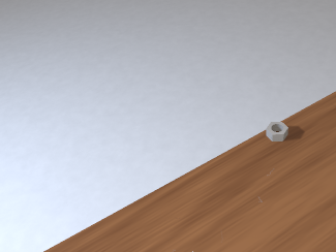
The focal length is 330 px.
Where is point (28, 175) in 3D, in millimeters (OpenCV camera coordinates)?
(-688, 247, 1699)

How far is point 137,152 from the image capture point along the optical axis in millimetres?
1674

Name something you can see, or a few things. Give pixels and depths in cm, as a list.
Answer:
- nut [277,128]: 33.9 cm

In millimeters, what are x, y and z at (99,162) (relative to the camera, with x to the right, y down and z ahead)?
(-335, 185, 1670)

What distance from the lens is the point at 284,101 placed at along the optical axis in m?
1.757

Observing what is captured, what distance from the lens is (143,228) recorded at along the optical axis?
28.5 centimetres

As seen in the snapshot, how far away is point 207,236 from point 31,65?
2.592 meters

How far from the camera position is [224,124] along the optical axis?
1711 millimetres

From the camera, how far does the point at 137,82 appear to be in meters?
2.159

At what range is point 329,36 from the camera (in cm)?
216.9

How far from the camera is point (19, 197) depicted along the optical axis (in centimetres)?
159.5

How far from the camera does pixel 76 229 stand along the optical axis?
1.397 metres
